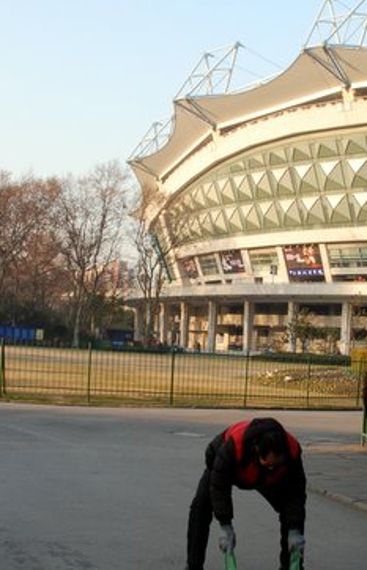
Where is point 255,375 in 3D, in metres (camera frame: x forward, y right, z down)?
(30.84, 2.35, 2.94)

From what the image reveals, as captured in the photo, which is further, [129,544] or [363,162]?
[363,162]

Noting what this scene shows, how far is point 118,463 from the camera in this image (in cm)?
1300

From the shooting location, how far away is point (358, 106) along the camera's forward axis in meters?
73.9

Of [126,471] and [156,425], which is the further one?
[156,425]

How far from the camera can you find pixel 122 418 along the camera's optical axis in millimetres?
20961

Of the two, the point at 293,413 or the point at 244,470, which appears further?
the point at 293,413

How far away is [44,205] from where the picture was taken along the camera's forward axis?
7684cm

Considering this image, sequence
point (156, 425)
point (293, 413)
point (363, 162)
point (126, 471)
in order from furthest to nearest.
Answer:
point (363, 162) → point (293, 413) → point (156, 425) → point (126, 471)

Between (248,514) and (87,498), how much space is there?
1.70m

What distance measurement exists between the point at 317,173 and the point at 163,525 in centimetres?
7317

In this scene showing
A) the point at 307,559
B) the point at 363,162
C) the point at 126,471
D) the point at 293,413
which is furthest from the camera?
the point at 363,162

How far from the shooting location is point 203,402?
2726cm

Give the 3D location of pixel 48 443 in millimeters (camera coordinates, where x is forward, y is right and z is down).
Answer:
(15219, -2151, 2516)

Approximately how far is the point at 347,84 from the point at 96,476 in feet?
216

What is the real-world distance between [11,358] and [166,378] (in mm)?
4716

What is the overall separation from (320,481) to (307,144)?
70167mm

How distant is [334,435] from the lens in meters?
19.0

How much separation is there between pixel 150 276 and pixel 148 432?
5984 centimetres

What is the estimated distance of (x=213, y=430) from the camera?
18.9 m

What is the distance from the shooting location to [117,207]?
2949 inches

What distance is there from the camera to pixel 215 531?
8.51 m

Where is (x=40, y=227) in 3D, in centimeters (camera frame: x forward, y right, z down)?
(7740, -1141, -456)
